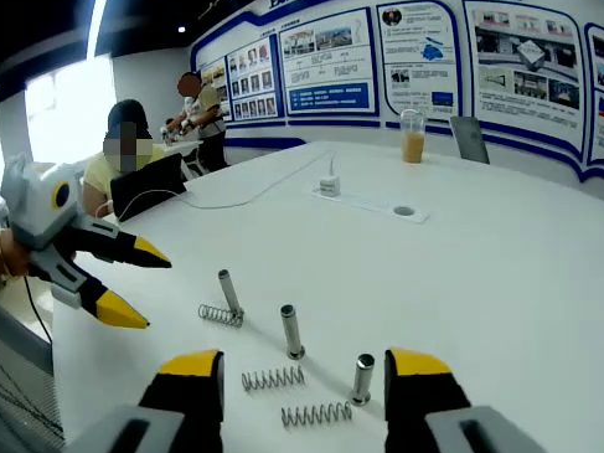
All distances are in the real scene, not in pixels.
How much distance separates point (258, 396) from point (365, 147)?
3.438 ft

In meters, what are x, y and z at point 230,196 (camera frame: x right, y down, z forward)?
(-0.178, -0.074, 0.626)

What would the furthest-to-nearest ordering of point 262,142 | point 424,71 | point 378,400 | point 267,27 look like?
point 262,142 → point 267,27 → point 424,71 → point 378,400

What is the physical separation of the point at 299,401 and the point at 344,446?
5.3 cm

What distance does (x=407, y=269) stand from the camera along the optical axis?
31.0 centimetres

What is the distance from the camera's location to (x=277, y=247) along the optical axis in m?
0.391

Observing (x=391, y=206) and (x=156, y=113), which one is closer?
(x=391, y=206)

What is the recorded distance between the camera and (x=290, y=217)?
481 mm

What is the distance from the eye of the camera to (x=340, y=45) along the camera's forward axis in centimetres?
202.8

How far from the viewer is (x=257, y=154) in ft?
11.937

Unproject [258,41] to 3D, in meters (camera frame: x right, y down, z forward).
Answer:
(-0.553, -2.324, 2.653)

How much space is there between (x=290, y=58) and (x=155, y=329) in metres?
2.990

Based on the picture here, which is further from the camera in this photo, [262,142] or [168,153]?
[262,142]

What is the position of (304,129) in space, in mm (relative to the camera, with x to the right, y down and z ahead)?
(26, -1102, 2833)

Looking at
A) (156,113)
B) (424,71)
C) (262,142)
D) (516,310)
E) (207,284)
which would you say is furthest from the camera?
(156,113)

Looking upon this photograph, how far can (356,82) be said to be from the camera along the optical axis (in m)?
2.129

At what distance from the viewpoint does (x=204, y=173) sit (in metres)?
2.395

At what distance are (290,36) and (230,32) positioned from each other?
127.3cm

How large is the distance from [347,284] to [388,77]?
2198 millimetres

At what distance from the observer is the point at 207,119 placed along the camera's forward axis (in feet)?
7.073

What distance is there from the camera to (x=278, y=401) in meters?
0.175

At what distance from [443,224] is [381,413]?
0.345 m

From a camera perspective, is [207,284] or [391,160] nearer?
[207,284]
